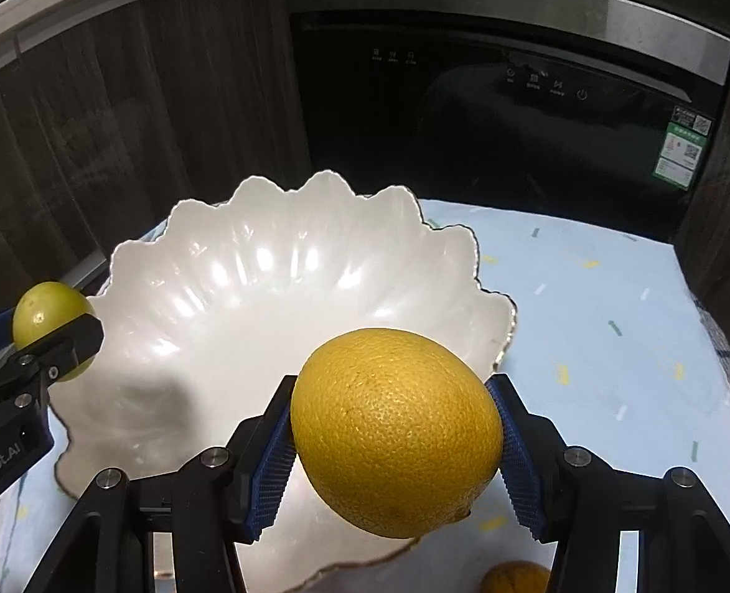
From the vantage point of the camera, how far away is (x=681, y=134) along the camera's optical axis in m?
0.252

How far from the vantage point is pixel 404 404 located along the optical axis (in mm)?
77

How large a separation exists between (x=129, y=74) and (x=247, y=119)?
9.03 inches

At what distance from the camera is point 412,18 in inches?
14.43

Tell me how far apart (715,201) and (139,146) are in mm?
715

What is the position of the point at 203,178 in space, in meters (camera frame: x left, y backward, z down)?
(0.264, -0.561, -0.186)

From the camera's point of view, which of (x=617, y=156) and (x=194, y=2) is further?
(x=194, y=2)

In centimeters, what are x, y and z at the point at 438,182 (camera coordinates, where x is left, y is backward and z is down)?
(-10.3, -52.1, -16.2)

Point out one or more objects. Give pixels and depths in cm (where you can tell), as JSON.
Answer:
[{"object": "green fruit", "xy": [50, 322]}, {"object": "pale blue patterned cloth", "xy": [606, 325], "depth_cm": 24.5}, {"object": "large yellow citrus fruit", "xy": [397, 431], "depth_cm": 7.4}]

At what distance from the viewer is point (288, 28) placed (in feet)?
1.600

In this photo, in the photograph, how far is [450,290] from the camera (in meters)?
0.230

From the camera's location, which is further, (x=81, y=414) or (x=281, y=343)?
(x=281, y=343)

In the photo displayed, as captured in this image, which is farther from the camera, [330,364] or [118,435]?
[118,435]

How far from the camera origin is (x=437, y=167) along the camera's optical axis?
1.648 ft

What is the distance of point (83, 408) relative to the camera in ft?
0.609

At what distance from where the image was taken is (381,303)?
269mm

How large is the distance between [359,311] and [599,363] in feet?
0.574

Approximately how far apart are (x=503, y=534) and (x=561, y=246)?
24.1 centimetres
